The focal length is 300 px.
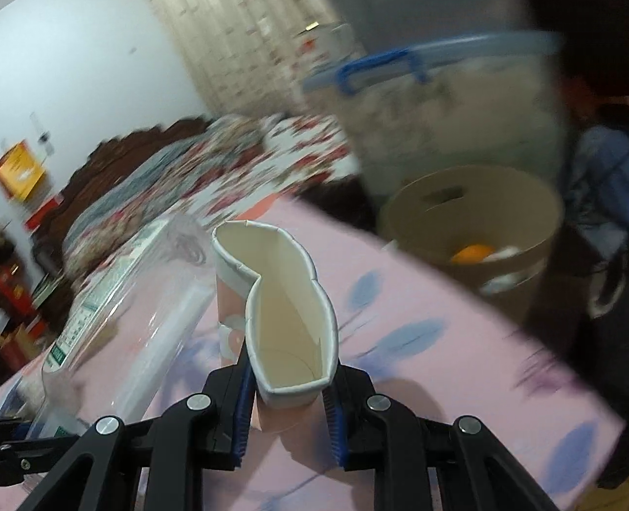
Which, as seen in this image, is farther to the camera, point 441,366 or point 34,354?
point 34,354

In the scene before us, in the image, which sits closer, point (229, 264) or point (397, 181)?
point (229, 264)

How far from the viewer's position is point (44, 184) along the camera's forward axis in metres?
1.58

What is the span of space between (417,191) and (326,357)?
366mm

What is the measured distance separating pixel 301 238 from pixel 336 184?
1.139ft

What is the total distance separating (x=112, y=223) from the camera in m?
1.40

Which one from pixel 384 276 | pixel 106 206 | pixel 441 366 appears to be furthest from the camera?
pixel 106 206

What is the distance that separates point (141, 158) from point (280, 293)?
8.036 feet

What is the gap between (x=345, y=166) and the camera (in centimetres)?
77.9

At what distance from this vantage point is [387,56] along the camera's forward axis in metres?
0.34

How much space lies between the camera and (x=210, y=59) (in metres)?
1.79

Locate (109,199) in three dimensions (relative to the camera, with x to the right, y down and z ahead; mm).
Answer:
(-1391, -414, 1698)

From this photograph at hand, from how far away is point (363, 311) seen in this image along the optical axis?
0.23 m

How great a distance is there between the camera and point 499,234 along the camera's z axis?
381 mm

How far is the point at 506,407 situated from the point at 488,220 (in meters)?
0.34

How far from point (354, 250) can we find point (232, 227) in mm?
179

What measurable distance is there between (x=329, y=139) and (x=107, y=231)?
3.840 ft

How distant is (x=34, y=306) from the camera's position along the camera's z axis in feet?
4.47

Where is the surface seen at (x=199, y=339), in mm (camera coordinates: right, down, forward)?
(-113, 83, 275)

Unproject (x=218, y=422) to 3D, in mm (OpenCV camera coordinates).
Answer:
(-25, 44, 68)

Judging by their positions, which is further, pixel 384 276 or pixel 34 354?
pixel 34 354

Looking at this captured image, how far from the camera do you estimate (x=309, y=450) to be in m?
0.15

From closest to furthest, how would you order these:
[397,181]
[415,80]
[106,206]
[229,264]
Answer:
[229,264], [415,80], [397,181], [106,206]
